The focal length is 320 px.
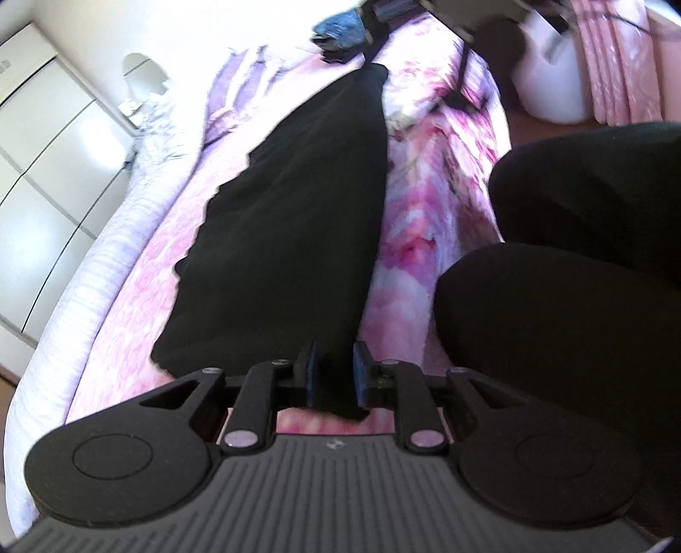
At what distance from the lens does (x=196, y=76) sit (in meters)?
0.95

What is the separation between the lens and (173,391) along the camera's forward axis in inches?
3.17

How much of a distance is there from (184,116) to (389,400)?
1146 millimetres

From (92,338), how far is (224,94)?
897 mm

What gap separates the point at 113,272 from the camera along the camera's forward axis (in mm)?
724

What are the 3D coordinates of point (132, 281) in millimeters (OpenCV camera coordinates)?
(-537, 10, 700)

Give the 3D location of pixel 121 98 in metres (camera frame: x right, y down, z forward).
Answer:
(-1.570, -1.283, 1.614)

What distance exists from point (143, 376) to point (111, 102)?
2370 millimetres

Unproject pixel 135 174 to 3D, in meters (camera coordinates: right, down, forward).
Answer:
(-0.909, -0.458, 1.152)

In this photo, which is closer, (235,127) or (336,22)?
(336,22)

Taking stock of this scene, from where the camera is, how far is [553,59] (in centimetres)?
66.5

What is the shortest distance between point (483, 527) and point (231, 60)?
1434mm

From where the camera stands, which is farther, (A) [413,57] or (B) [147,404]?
(A) [413,57]

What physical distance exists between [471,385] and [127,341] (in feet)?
1.98

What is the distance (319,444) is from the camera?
0.06m

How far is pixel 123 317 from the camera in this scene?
589 millimetres

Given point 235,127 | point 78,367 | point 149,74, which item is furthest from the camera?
point 149,74

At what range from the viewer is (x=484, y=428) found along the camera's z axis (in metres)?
0.06

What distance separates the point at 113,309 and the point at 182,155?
1.766ft

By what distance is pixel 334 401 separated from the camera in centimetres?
15.7

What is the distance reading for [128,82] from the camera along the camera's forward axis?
60.29 inches

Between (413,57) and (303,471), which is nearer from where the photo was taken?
(303,471)

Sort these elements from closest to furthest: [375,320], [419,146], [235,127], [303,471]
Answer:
[303,471] → [375,320] → [419,146] → [235,127]
